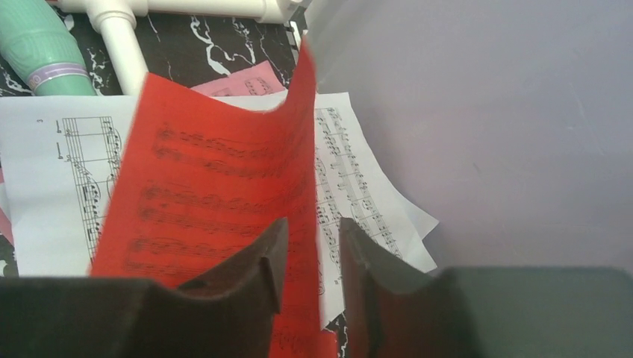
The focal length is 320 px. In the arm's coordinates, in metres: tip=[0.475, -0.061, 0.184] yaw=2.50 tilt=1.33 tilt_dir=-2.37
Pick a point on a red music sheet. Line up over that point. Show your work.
Red music sheet: pixel (216, 177)
Spot straight below the gripper: (228, 262)
Gap right in the picture ≈ -0.021 m
Gap up in the picture ≈ 0.058 m
Picture right, in the arm's axes = (cos(yaw), sin(yaw)) = (cos(2.50), sin(2.50)) = (-0.801, 0.598)
Picture up, in the arm's axes = (-sin(yaw), cos(yaw)) = (-0.598, -0.801)
Move = gap right * picture right + gap up * picture up = -0.021 * (-0.801, 0.598) + 0.058 * (-0.598, -0.801) = (-0.018, -0.059) m
Target = tip + move = (0.475, -0.061) + (-0.018, -0.059) = (0.457, -0.120) m
Length of the move = sqrt((-0.018)^2 + (-0.059)^2) = 0.062 m
Lined up before moving (within 0.02 m)? 0.062 >= 0.02, so no
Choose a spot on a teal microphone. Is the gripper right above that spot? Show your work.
Teal microphone: pixel (40, 52)
Spot straight below the gripper: (228, 262)
Gap right in the picture ≈ -0.148 m
Gap up in the picture ≈ 0.131 m
Picture right, in the arm's axes = (cos(yaw), sin(yaw)) = (cos(2.50), sin(2.50)) = (-0.801, 0.598)
Picture up, in the arm's axes = (-sin(yaw), cos(yaw)) = (-0.598, -0.801)
Move = gap right * picture right + gap up * picture up = -0.148 * (-0.801, 0.598) + 0.131 * (-0.598, -0.801) = (0.040, -0.193) m
Target = tip + move = (0.475, -0.061) + (0.040, -0.193) = (0.515, -0.254) m
Length of the move = sqrt(0.040^2 + (-0.193)^2) = 0.197 m
Lined up (within 0.02 m)? 0.197 >= 0.02, so no
